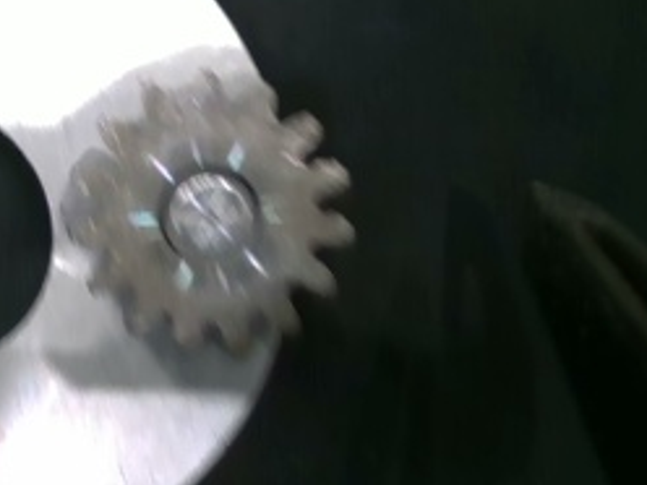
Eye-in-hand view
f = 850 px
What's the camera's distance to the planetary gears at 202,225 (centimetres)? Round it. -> 12cm, roughly.
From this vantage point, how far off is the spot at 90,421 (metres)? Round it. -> About 0.15m.
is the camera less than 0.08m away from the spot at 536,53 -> no
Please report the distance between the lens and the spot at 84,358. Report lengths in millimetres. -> The camera is 153mm from the spot at 84,358.
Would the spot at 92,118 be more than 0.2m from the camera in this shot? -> no
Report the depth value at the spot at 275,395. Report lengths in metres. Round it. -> About 0.17m from the camera.
